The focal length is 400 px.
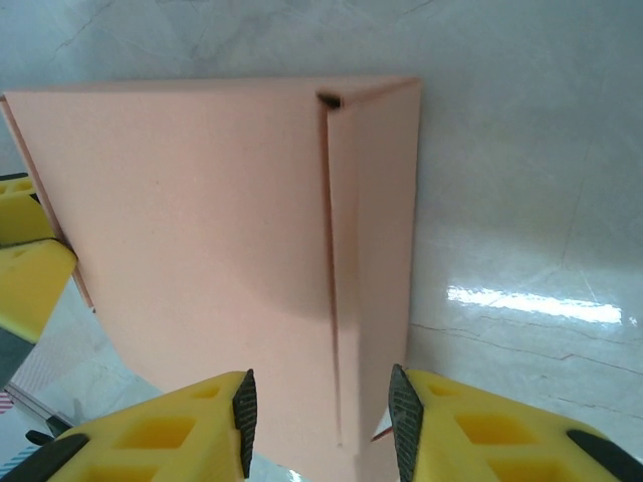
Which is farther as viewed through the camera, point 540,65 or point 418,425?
point 540,65

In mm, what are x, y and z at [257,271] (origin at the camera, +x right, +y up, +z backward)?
(-16, -8, -109)

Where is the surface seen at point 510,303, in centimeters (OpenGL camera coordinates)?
(5.8, -1.8, -11.7)

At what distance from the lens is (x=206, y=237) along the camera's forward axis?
0.379 feet

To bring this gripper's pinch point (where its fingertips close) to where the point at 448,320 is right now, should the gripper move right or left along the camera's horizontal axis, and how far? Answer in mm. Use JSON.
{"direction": "right", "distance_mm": 42}

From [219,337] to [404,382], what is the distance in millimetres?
77

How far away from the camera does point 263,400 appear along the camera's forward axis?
13.8cm

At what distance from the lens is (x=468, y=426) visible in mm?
69

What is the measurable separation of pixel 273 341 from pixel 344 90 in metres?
0.075

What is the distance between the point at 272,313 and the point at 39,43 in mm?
192

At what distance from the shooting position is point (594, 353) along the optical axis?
0.110 metres

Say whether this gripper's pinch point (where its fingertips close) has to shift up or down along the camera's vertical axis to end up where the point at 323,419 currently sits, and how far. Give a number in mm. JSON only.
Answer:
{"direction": "down", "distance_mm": 21}

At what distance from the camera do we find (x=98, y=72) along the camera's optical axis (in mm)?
178

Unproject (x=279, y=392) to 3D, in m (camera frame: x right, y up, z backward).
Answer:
(-0.012, -0.050, -0.130)

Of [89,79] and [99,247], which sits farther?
[89,79]

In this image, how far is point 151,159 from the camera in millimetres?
114

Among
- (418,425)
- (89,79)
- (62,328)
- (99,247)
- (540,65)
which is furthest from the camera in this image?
(62,328)

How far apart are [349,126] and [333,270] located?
35 millimetres

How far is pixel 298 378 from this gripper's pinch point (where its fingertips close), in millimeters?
30

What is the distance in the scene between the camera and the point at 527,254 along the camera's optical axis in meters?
0.108

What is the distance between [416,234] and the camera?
0.125m

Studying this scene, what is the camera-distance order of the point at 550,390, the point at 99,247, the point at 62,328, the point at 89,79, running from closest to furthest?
the point at 550,390 → the point at 99,247 → the point at 89,79 → the point at 62,328

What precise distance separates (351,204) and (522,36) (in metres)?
0.055

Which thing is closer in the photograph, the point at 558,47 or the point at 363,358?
the point at 558,47

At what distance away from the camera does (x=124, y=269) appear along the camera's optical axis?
156mm

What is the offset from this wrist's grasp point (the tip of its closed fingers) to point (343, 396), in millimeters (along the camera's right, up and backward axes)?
(6, -10, -23)

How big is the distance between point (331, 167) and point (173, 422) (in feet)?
0.186
